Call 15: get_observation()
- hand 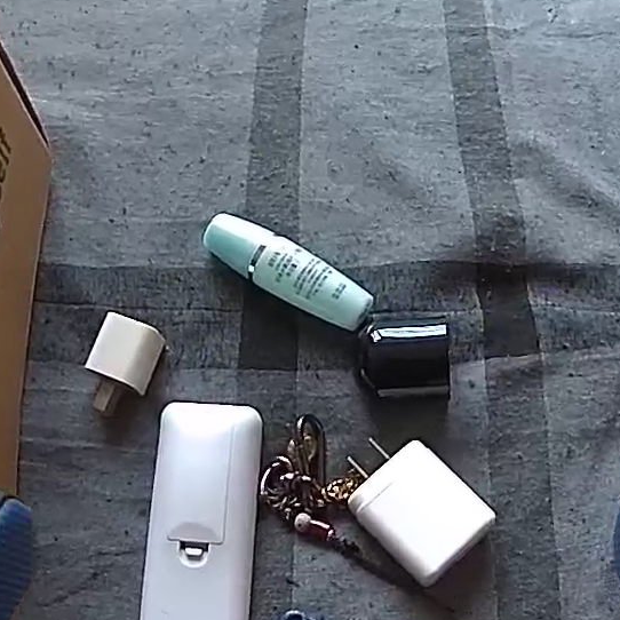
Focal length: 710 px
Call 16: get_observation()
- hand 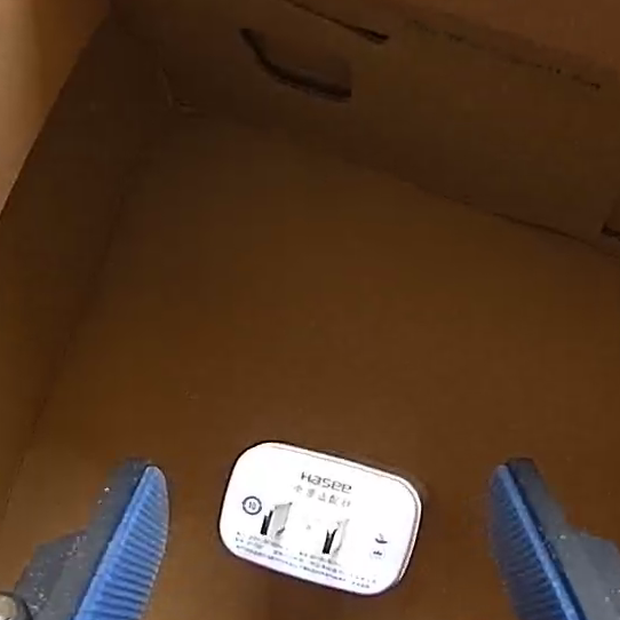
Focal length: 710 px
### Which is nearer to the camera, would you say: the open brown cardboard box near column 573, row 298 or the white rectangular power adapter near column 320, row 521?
The white rectangular power adapter.

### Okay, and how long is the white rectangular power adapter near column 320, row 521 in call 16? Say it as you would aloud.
Four centimetres.

